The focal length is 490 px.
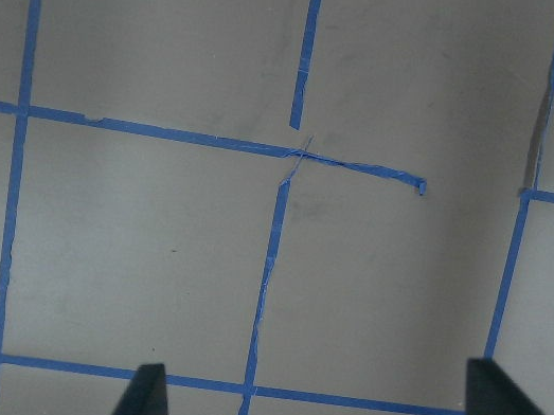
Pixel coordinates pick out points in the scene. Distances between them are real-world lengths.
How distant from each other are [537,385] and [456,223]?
19.9 cm

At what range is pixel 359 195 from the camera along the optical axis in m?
0.471

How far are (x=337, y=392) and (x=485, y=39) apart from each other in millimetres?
372

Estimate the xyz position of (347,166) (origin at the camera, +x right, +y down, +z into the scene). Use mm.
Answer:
(67, -39, 466)

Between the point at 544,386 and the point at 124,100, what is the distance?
1.679ft

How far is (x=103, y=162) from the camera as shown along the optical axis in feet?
1.476

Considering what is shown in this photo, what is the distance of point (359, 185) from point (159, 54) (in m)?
0.220

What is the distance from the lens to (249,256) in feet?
1.554

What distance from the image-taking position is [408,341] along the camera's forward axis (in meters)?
0.499

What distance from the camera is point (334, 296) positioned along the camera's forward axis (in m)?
0.486

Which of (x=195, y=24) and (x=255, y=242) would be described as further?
(x=255, y=242)

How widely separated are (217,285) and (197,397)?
117 mm

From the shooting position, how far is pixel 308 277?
0.481 meters

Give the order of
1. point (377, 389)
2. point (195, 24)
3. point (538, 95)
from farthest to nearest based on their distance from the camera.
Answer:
point (377, 389)
point (538, 95)
point (195, 24)

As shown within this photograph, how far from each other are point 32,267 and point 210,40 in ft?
0.878

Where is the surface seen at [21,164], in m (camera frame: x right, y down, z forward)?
(-0.232, -0.039, 0.445)

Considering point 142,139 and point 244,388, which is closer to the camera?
point 142,139

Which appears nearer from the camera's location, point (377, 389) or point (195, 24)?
point (195, 24)

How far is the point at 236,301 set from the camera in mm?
480

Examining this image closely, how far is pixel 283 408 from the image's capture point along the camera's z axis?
19.74 inches

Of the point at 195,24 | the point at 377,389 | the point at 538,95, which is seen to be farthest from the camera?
the point at 377,389

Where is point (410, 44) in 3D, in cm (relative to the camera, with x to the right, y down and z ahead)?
(12.3, -15.0, 45.1)

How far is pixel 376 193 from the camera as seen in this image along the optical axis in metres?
0.472
